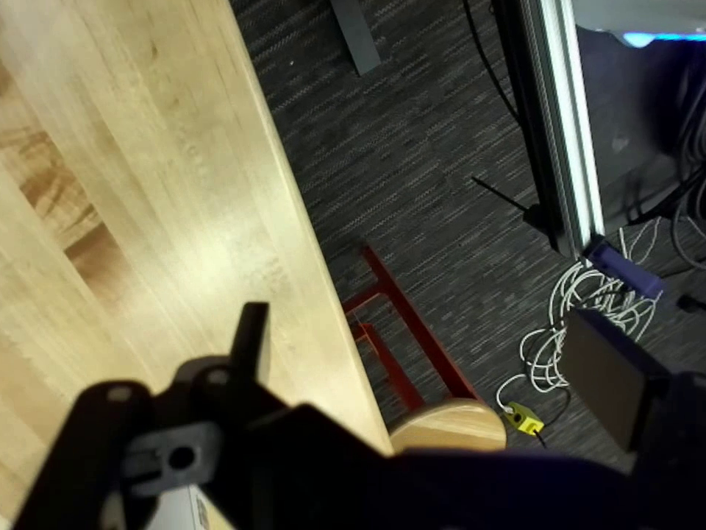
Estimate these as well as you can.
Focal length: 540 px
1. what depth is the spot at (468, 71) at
1.459 metres.
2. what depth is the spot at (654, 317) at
2.292 metres.
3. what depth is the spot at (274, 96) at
1.298 metres.
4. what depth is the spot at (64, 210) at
0.273 metres.
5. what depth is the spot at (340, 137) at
1.409 metres.
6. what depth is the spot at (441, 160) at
1.557 metres.
